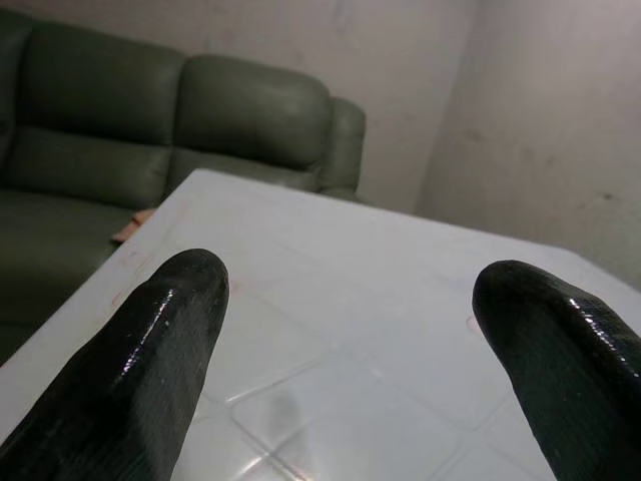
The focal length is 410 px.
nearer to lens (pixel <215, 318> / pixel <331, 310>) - Pixel <215, 318>.
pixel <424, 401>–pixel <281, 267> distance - 20.8 centimetres.
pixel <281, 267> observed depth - 44.2 centimetres.
